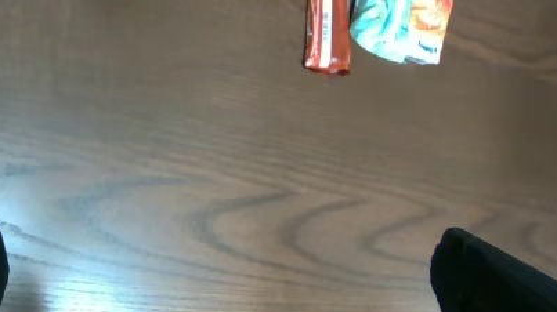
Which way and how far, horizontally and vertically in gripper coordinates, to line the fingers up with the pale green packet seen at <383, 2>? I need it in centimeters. Move the gripper 16.7 cm to the right and 4.1 cm down.
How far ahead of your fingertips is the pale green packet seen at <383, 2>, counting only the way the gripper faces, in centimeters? 37.3 cm from the fingertips.
